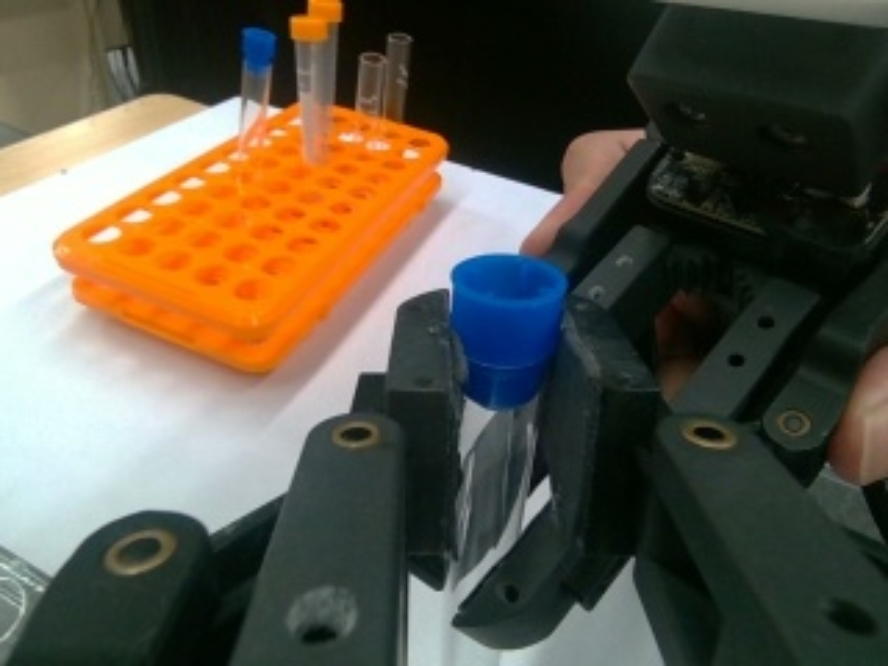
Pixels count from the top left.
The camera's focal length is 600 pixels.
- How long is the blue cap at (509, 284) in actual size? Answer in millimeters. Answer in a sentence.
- Tip to tip, the blue cap at (509, 284) measures about 25 millimetres.
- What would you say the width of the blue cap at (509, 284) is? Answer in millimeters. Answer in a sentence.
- The estimated width of the blue cap at (509, 284) is 16 millimetres.
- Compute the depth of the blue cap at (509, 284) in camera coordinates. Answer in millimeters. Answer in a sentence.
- Seen from the camera, the blue cap at (509, 284) lies at a depth of 99 millimetres.
